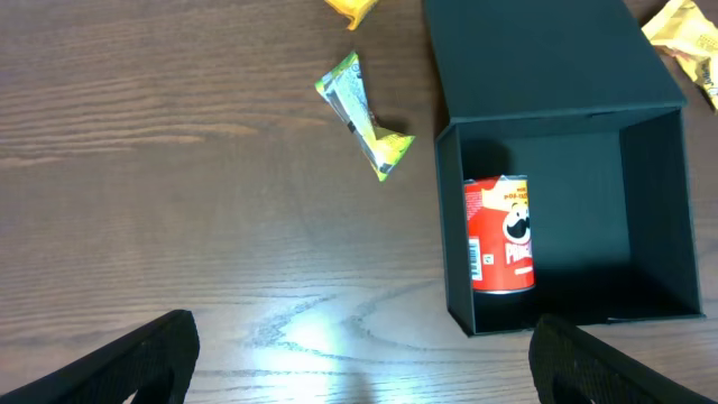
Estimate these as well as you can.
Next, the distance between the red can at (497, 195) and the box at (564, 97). approximately 100 millimetres
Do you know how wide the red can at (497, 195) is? approximately 53 millimetres
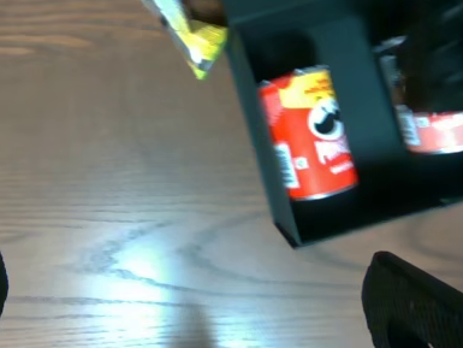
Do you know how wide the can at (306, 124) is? approximately 58 millimetres
